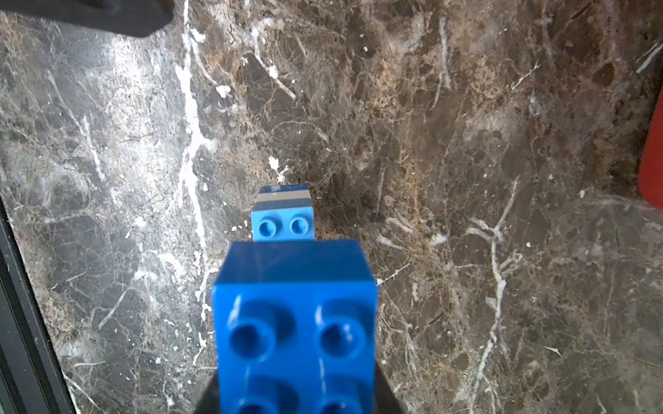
Operator: need distance the surface at <304, 24> to the surface at <508, 315>
(a) 1.047 m (b) 0.286 m (c) 2.004 m (d) 0.547 m
Robot: b
Operator: Which would the camera see as farther away: the surface at <304, 24> or the surface at <274, 265>?
(a) the surface at <274, 265> (b) the surface at <304, 24>
Robot: b
Operator: camera to the surface at <162, 161> distance pls
(a) 0.239 m (b) 0.345 m
Robot: a
Operator: Need depth of the surface at <621, 302> from the camera.
(a) 0.600 m (b) 0.321 m
Robot: b
Operator: Give the depth of the surface at <445, 15> relative to the camera.
(a) 0.539 m (b) 0.160 m (c) 0.239 m (d) 0.359 m
Robot: c
